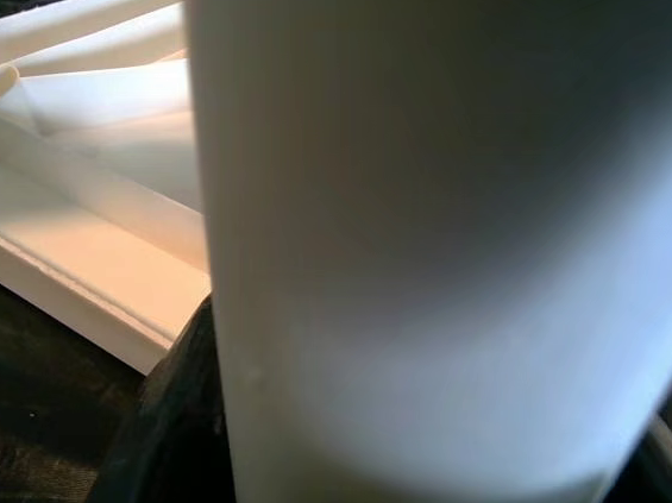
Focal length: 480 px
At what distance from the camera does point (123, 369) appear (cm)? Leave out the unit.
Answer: 15.1
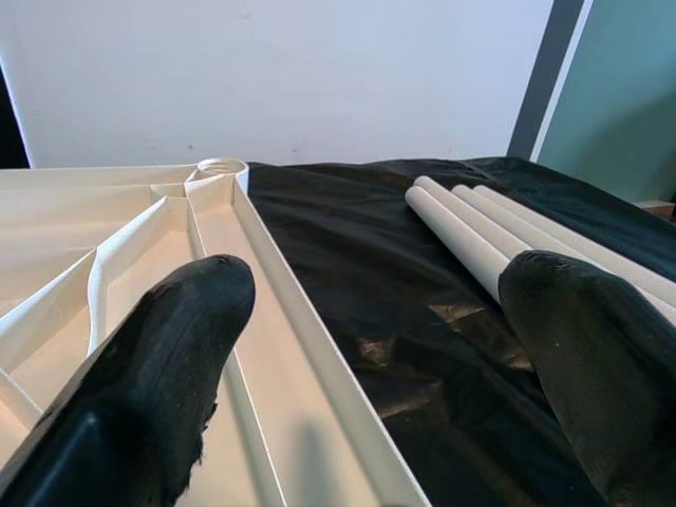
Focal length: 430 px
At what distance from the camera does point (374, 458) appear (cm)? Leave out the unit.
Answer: 16.7
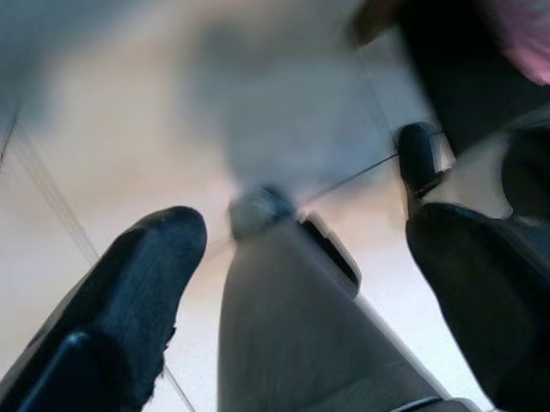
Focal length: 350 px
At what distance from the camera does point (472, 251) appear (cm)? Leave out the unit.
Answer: 7.5
